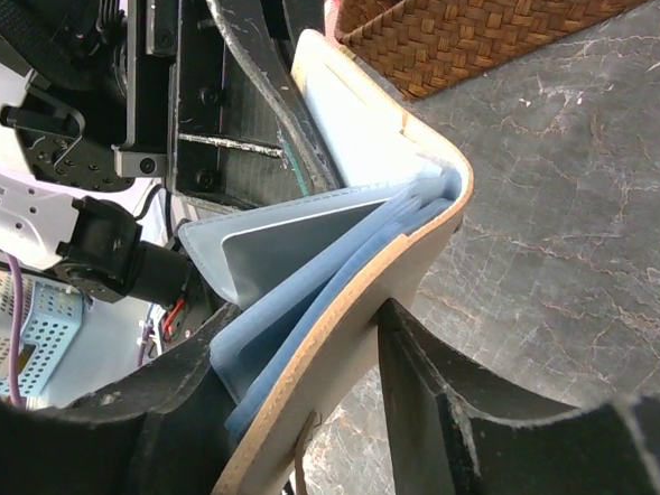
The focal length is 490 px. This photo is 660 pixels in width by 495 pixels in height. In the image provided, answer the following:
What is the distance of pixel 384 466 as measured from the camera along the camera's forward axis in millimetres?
279

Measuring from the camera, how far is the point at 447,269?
29.6 centimetres

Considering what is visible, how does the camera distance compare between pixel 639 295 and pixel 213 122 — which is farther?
pixel 639 295

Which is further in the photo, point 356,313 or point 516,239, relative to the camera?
point 516,239

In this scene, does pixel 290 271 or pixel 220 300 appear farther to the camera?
pixel 220 300

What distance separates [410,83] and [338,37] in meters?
0.06

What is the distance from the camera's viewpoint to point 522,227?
26.7 centimetres

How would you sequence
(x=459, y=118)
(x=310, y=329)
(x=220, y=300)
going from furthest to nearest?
(x=220, y=300), (x=459, y=118), (x=310, y=329)

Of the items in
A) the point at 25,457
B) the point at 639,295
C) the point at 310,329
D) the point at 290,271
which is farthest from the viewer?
the point at 639,295

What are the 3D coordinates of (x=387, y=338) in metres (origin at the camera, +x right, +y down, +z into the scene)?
(0.015, 0.024, 0.126)

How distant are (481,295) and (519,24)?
160 millimetres

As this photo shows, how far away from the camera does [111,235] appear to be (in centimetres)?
46.7

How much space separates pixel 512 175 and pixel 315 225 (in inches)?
8.11

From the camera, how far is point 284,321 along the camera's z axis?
0.10m

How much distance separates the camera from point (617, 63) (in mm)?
260

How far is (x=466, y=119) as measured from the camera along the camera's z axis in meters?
0.33

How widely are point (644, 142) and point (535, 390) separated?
130mm

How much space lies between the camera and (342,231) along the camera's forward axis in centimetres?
11.5

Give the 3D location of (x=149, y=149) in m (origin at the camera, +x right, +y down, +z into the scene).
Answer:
(-0.069, -0.037, 0.183)

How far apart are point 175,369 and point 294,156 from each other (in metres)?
0.08

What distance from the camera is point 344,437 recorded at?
0.31 meters

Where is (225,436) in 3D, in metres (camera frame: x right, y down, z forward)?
(-0.023, 0.041, 0.103)

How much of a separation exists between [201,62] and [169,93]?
16 mm
